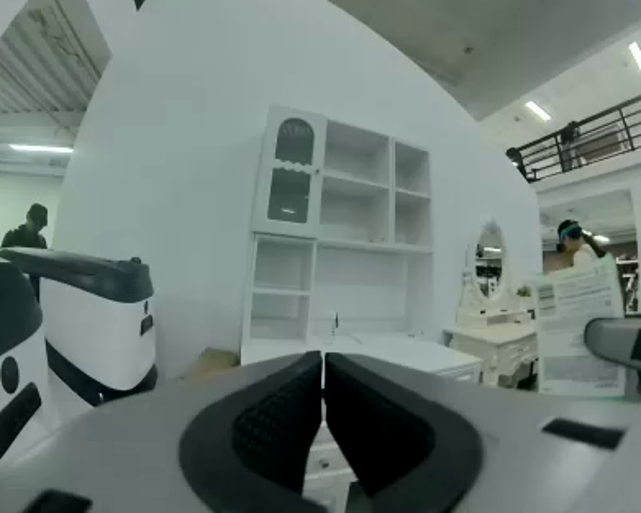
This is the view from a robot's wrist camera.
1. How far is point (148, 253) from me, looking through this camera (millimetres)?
1193
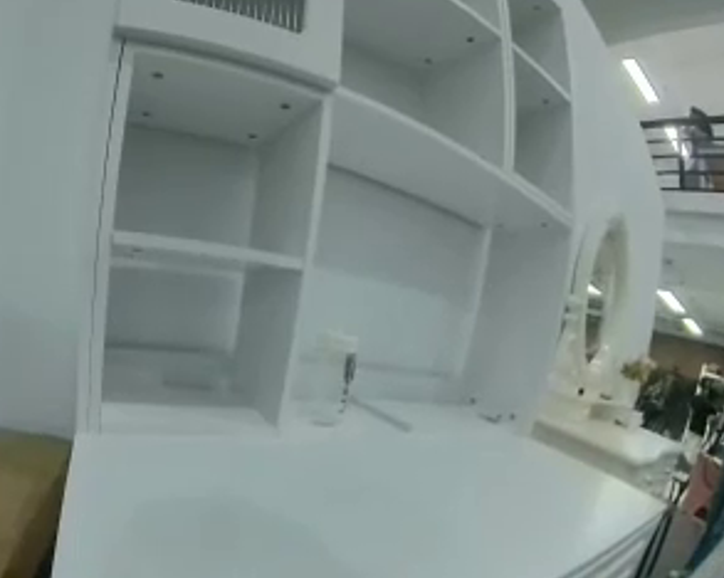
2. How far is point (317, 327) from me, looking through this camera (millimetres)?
858
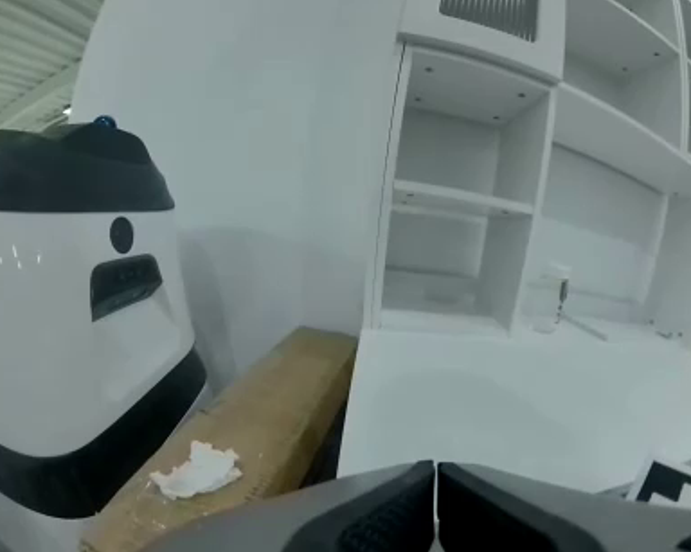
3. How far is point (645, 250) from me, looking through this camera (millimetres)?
586
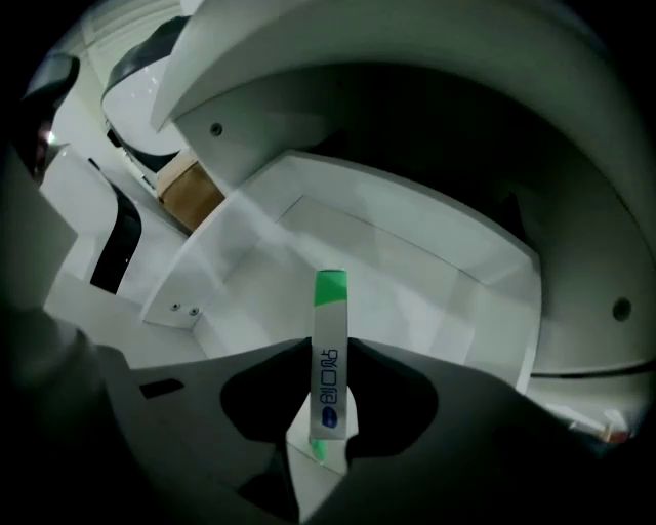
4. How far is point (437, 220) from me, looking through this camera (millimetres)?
142
